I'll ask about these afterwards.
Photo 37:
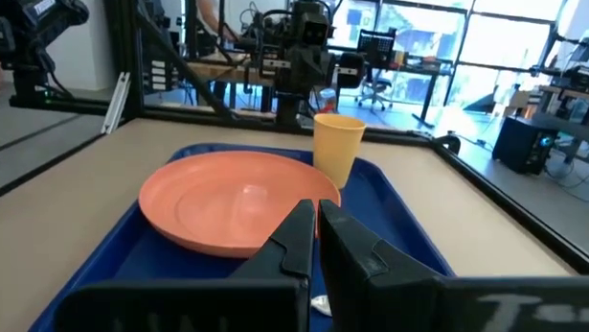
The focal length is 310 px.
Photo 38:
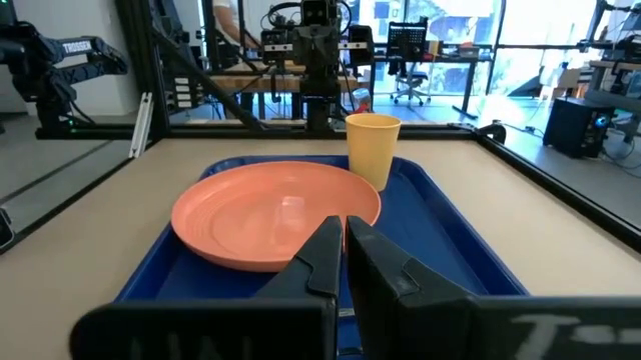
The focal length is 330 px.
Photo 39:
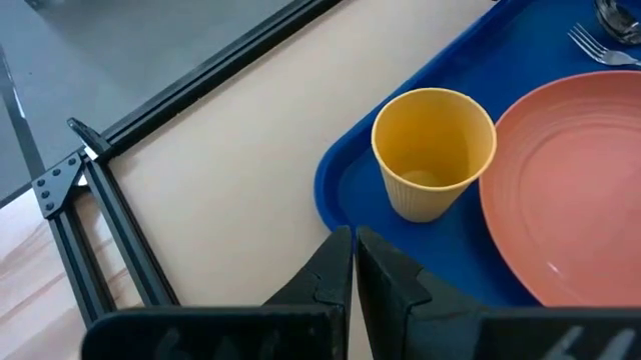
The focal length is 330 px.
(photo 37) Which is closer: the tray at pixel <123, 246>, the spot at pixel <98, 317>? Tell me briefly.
Closer: the spot at pixel <98, 317>
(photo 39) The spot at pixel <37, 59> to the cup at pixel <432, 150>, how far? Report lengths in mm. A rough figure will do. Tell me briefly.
Just about 2704 mm.
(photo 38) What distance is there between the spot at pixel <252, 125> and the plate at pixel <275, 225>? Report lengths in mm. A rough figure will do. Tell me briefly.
About 404 mm apart.
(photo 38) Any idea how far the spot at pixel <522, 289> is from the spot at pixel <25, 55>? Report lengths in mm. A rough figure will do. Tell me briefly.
About 908 mm, straight-line.
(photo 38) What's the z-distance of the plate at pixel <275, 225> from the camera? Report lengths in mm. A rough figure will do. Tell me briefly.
Somewhere near 424 mm.
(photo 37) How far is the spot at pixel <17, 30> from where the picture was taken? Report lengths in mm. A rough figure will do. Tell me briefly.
Looks like 638 mm.
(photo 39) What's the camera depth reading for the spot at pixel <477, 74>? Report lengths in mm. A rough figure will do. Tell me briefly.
413 mm, roughly.
